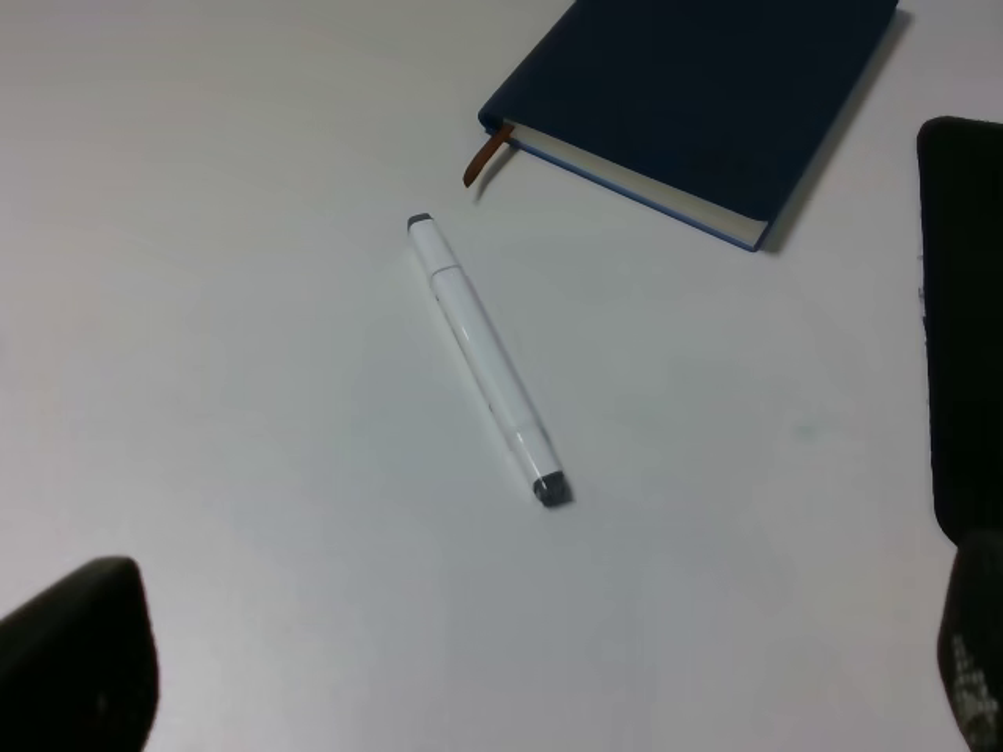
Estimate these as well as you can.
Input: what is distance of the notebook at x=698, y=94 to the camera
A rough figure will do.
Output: Around 19 inches
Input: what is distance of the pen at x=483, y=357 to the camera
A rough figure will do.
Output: Around 16 inches
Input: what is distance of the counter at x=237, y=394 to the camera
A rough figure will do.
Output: Around 16 inches
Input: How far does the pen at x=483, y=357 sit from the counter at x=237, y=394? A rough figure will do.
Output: Around 4 inches
